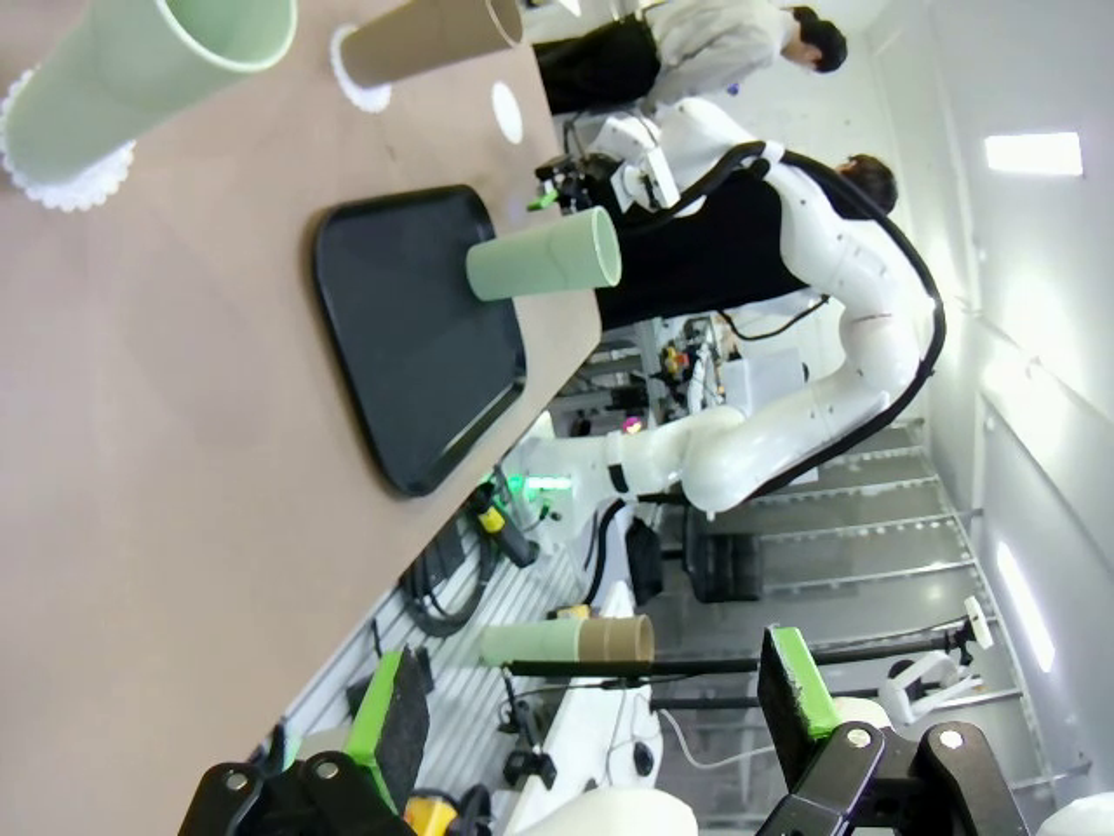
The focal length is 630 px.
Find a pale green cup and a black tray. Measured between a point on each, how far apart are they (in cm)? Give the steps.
Pale green cup: at (570, 253), depth ≈ 64.4 cm
Black tray: at (430, 356), depth ≈ 61.3 cm
Gap across the image ≈ 17.7 cm
Depth gap = 64.4 - 61.3 = 3.1 cm
Straight-line distance = √(gap across the image² + depth gap²) = √(17.7² + 3.1²) = 18.0 cm
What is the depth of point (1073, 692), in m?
2.211
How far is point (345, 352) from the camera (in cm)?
47.6
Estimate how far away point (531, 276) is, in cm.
67.3
